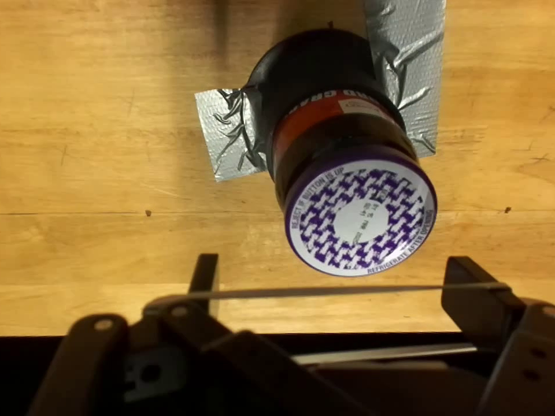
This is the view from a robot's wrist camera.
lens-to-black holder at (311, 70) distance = 0.248 meters
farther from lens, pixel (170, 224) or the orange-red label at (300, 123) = pixel (170, 224)
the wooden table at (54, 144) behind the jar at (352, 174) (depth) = 0.130 meters
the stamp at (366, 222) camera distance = 0.189 meters
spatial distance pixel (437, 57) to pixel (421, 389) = 0.251 meters
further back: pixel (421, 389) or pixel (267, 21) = pixel (267, 21)
